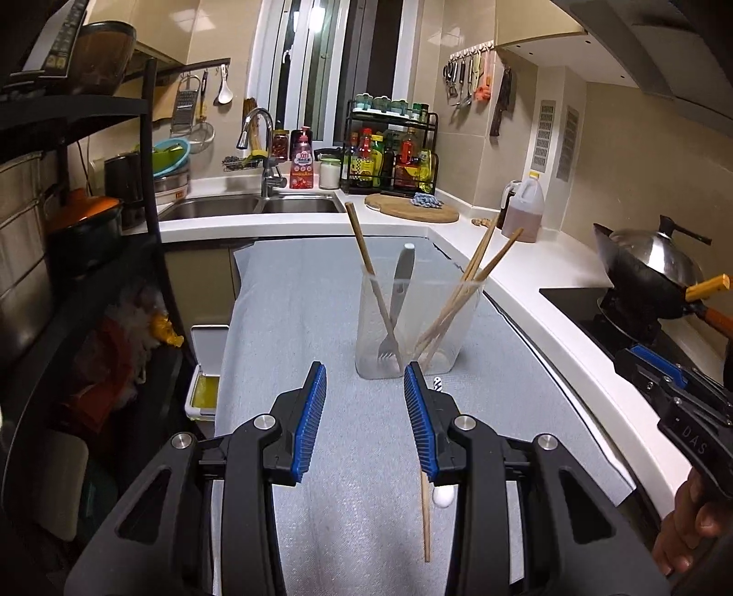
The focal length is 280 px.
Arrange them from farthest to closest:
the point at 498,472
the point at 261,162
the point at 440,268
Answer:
the point at 261,162 → the point at 440,268 → the point at 498,472

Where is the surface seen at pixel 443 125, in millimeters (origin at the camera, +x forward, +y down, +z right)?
(1050, -766, 343)

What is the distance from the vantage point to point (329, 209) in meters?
1.097

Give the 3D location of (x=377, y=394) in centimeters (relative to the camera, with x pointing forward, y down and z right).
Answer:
(34.7, 12.4, 1.4)

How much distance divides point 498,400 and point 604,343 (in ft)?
0.857

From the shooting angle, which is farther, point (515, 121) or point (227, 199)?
point (227, 199)

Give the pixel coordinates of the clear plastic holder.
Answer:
[414,328]

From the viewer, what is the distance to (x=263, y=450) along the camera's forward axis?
0.069 metres

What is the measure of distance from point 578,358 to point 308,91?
4.713ft

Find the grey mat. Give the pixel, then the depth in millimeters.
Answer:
(298, 321), 454 millimeters

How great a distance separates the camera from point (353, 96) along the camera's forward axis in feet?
3.638

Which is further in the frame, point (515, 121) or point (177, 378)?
point (515, 121)

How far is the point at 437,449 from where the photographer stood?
0.071 m

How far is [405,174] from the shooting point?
113.1 cm

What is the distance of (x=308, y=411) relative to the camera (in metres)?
0.089

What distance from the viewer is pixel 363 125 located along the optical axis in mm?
1075

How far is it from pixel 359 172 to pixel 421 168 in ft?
0.939

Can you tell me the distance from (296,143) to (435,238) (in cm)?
77.0

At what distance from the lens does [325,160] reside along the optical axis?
1135 mm
